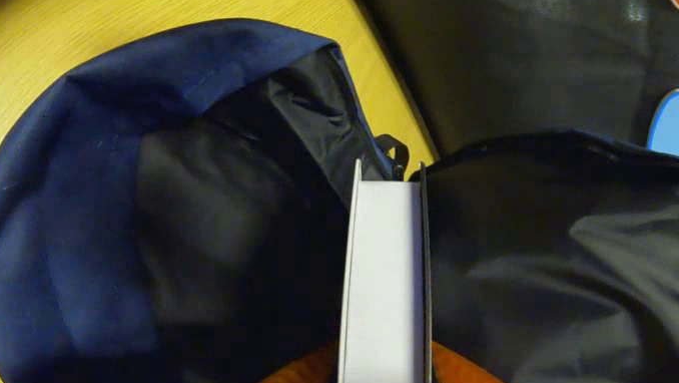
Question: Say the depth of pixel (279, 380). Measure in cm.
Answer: Roughly 9.4 cm.

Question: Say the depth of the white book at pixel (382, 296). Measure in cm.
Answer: Roughly 11.1 cm.

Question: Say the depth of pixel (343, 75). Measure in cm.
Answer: Roughly 16.7 cm.

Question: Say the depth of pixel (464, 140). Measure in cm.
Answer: Roughly 46.5 cm.

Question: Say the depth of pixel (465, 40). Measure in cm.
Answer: Roughly 30.4 cm.

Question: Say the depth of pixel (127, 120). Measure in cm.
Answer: Roughly 11.0 cm.

